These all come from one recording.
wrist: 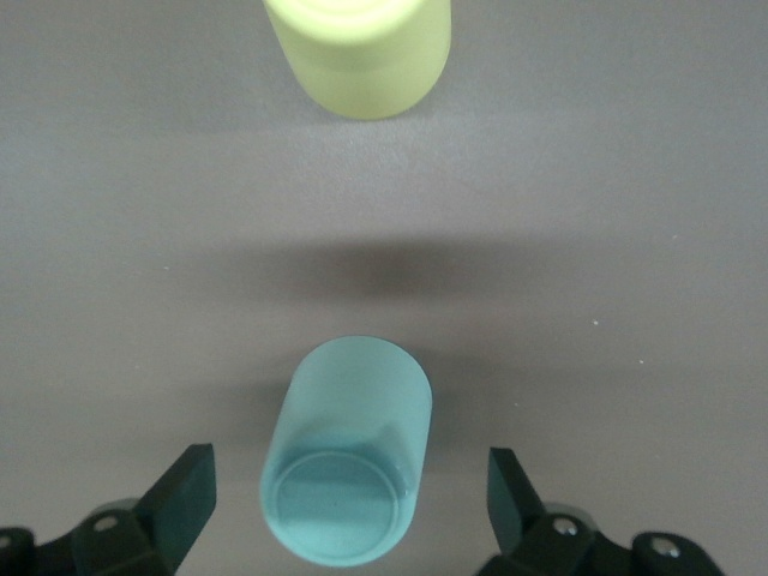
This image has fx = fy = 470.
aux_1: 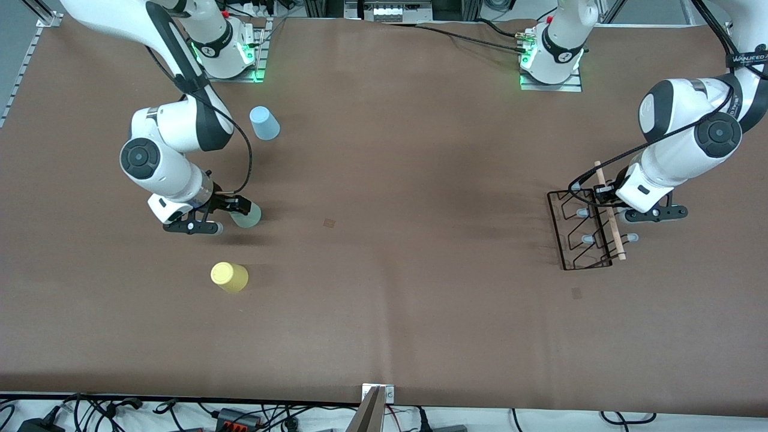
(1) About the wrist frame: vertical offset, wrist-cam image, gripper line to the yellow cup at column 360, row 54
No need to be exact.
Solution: Up: 135 mm.
